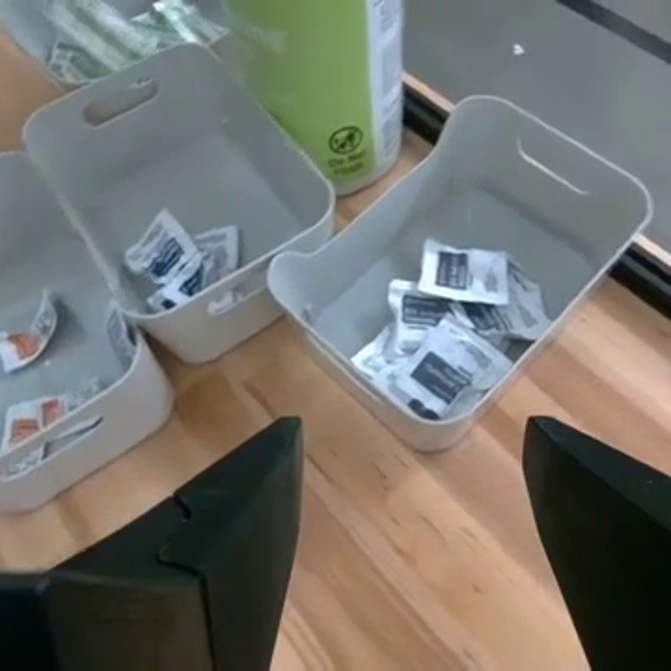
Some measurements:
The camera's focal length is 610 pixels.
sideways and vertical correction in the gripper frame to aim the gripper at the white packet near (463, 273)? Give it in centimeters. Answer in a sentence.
Shift 5.3 cm to the right and 4.4 cm down.
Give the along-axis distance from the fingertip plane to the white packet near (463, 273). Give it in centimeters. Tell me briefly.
28.6 cm in the pointing direction.
